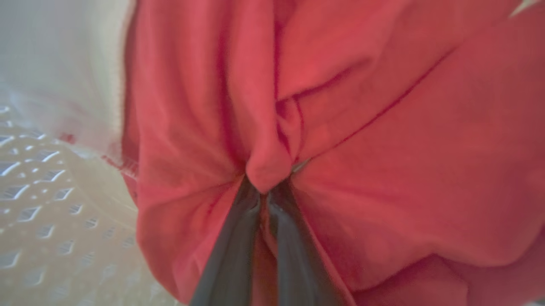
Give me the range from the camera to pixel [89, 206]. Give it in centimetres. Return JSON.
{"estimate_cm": 11.8}
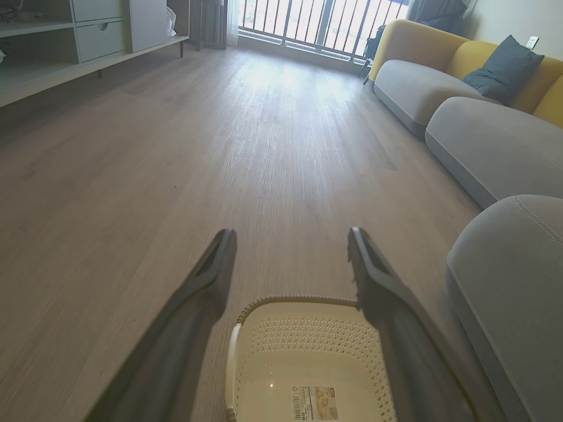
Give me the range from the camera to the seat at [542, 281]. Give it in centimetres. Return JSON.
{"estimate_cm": 45.3}
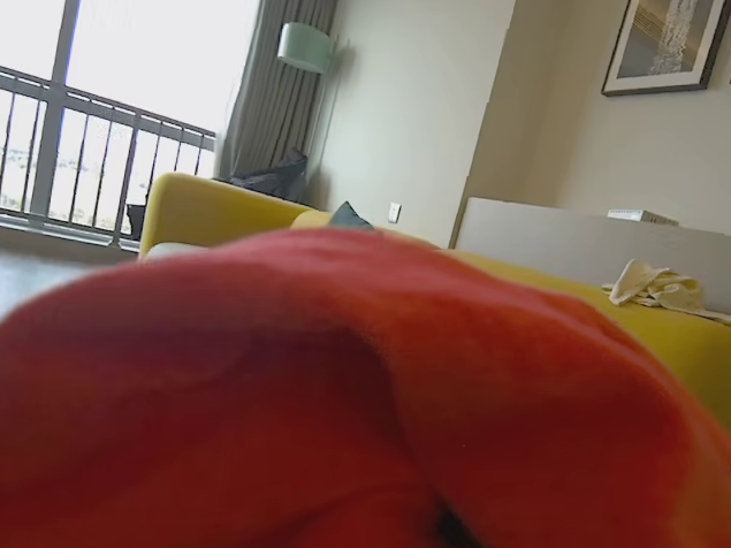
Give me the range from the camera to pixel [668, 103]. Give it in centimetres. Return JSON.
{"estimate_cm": 175.9}
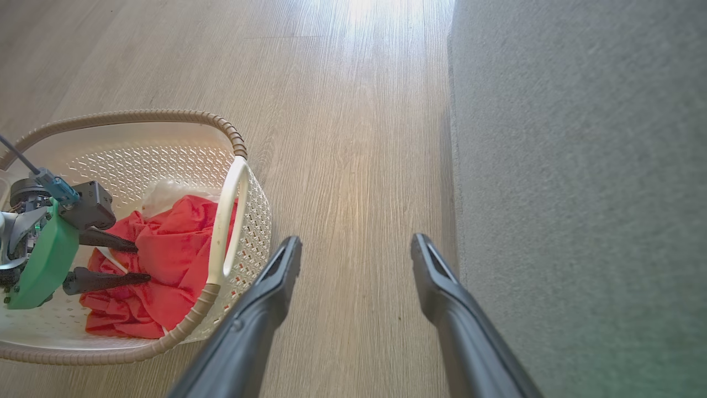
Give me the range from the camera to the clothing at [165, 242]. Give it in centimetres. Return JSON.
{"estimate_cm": 32.7}
